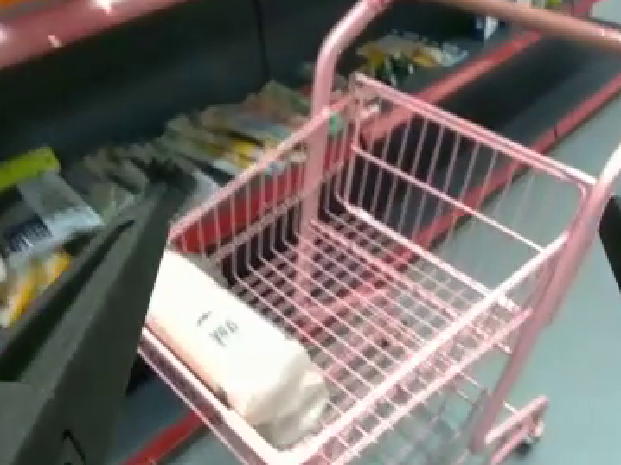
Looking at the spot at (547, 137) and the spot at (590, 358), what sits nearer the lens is the spot at (590, 358).
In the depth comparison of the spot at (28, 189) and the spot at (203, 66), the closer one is the spot at (28, 189).
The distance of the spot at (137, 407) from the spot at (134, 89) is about 63.6 cm.
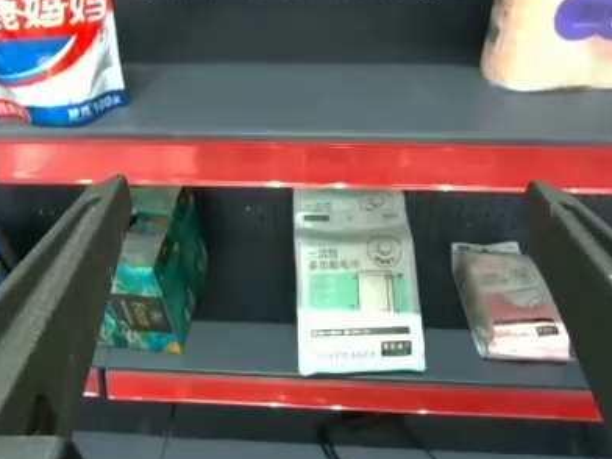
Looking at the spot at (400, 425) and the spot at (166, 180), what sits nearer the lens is the spot at (166, 180).
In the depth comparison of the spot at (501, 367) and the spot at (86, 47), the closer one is the spot at (86, 47).
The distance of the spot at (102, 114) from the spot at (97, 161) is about 4.8 cm.
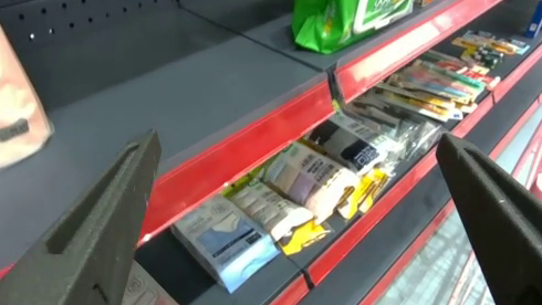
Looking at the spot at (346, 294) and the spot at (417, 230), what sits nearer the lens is the spot at (346, 294).
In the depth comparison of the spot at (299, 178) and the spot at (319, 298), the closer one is the spot at (299, 178).
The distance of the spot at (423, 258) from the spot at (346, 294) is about 37.8 cm.
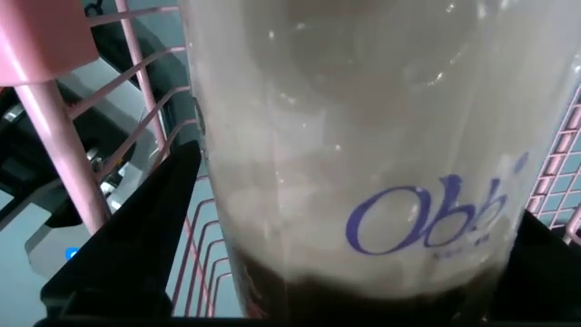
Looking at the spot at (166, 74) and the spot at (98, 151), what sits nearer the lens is the spot at (98, 151).
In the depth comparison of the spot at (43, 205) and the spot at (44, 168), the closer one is the spot at (44, 168).
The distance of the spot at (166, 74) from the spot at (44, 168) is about 33.1 cm.
